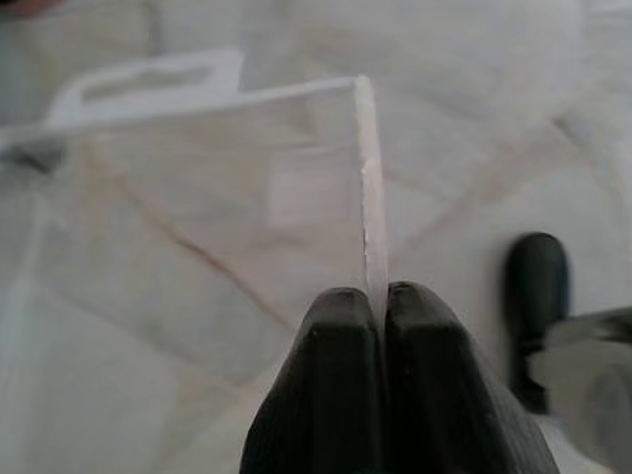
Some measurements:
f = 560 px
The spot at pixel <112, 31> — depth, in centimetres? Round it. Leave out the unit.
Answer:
85
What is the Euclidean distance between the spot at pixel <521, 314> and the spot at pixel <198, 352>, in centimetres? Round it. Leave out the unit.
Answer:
39
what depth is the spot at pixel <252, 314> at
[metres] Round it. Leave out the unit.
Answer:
0.69
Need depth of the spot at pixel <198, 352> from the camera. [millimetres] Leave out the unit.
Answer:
709
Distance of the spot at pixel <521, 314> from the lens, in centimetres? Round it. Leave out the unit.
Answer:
58
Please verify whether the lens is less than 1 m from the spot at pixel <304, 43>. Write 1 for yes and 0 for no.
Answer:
1
